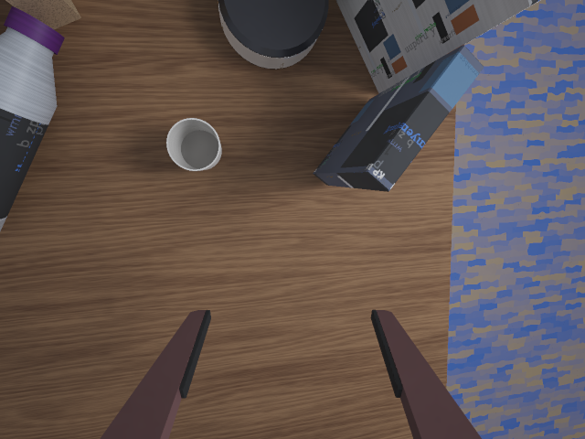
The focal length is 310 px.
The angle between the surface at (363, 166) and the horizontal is 90 degrees.
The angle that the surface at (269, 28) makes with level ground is 0 degrees.
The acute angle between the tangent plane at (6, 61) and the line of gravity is 62 degrees.
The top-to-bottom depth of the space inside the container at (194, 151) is 44 mm.
